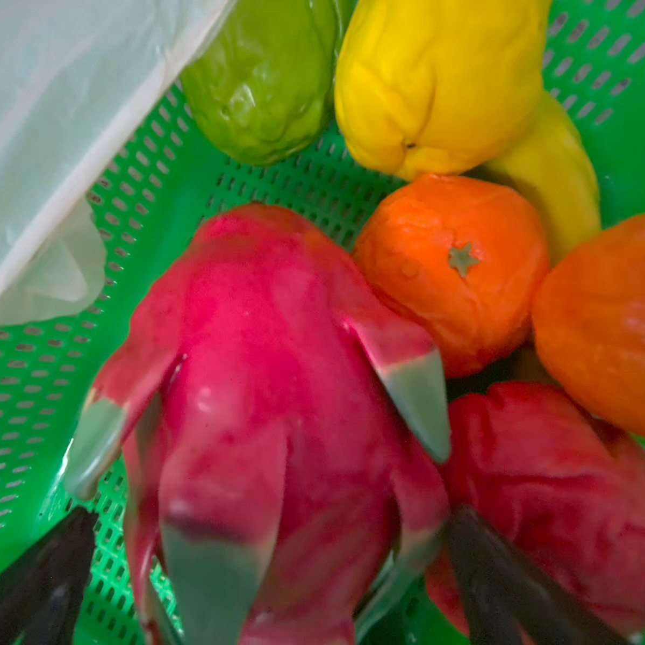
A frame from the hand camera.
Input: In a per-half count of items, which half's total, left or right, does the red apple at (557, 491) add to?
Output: right
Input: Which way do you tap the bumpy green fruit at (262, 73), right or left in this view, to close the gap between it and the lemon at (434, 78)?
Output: right
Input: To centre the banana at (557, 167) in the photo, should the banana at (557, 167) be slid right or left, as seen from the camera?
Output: left
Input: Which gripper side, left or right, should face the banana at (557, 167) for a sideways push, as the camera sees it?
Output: right
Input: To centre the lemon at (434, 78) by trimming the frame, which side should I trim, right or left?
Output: left
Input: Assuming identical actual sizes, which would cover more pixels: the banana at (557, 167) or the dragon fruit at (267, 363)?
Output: the dragon fruit
